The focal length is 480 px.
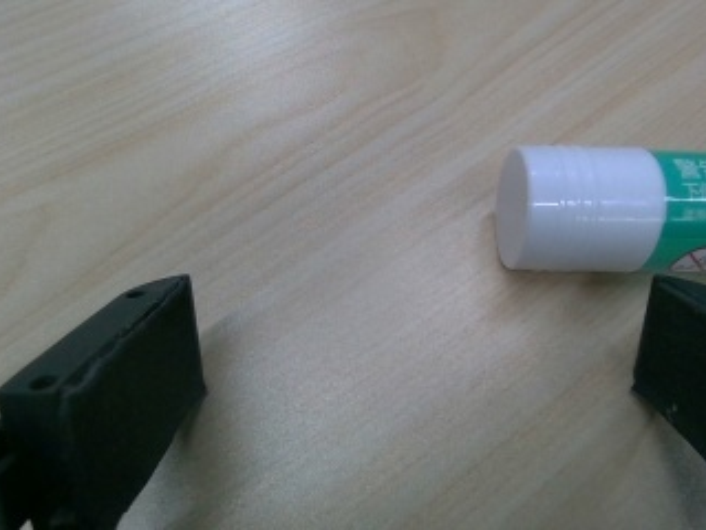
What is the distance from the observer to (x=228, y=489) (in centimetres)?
9.5

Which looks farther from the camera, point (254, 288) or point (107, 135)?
point (107, 135)

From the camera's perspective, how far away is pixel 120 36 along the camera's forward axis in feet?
0.51

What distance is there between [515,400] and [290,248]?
6.2cm

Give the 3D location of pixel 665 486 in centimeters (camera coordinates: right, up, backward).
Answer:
(6.1, -4.4, -9.1)

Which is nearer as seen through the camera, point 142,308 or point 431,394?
point 142,308

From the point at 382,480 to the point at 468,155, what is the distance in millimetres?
84

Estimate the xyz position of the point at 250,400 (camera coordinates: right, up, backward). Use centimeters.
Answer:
(-2.2, -2.9, -10.2)

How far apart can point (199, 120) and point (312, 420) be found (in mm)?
90

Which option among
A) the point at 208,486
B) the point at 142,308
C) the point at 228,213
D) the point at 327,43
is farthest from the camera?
the point at 327,43

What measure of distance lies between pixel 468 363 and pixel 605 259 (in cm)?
3.6

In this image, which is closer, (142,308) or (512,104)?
(142,308)

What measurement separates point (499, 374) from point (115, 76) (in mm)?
139

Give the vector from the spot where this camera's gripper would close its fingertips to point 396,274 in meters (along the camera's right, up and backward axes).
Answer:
(-0.003, 0.005, -0.001)

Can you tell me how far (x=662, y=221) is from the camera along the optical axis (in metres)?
0.09

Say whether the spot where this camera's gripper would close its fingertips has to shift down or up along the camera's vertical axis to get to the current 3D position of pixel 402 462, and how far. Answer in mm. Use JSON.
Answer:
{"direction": "down", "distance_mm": 32}

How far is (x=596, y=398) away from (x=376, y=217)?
0.213 ft

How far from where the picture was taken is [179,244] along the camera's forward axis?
0.393 feet

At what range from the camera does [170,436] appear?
7.8 cm

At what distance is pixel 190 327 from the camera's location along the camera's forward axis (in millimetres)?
85

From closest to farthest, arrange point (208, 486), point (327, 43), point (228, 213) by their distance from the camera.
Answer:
point (208, 486) < point (228, 213) < point (327, 43)

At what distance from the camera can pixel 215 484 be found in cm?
9.5

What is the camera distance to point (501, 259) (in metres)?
0.11

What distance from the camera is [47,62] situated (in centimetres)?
15.1

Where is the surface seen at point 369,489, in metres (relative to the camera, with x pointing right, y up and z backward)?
(0.003, -0.044, -0.093)

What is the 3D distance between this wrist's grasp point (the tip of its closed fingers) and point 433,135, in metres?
0.05

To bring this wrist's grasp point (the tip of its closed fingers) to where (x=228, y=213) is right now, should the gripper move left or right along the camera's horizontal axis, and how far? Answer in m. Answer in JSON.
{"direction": "left", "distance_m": 0.045}
